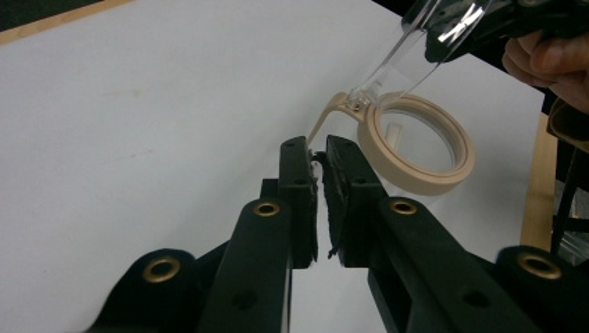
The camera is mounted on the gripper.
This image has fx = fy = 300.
the cup @ (409, 47) vs the spot at pixel (100, 31) nearer: The cup @ (409, 47)
the tape roll @ (418, 182) distance from lens: 184 mm
far object the spot at pixel (32, 108) vs the spot at pixel (534, 28): The spot at pixel (32, 108)
the spot at pixel (110, 77) depth (from camera): 286 mm
the spot at pixel (163, 146) distance from lens: 258 mm
the spot at pixel (320, 311)-the spot at pixel (524, 212) closer to camera: The spot at pixel (320, 311)
